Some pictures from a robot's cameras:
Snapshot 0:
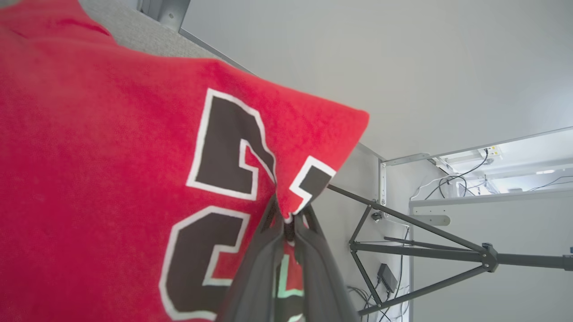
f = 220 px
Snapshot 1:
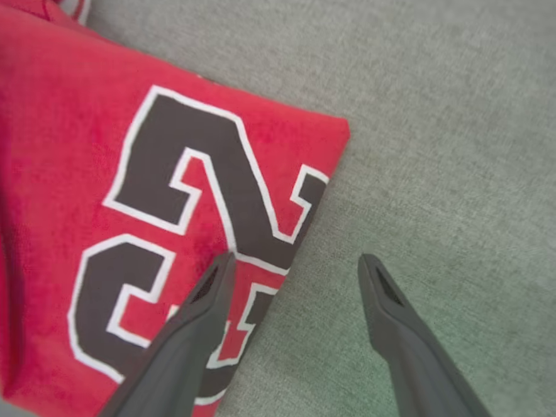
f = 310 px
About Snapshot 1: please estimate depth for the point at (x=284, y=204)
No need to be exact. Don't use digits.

One hundred seven millimetres

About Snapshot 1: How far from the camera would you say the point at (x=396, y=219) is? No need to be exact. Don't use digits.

One hundred twenty-two millimetres

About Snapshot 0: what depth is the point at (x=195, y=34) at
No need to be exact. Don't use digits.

Five hundred three millimetres

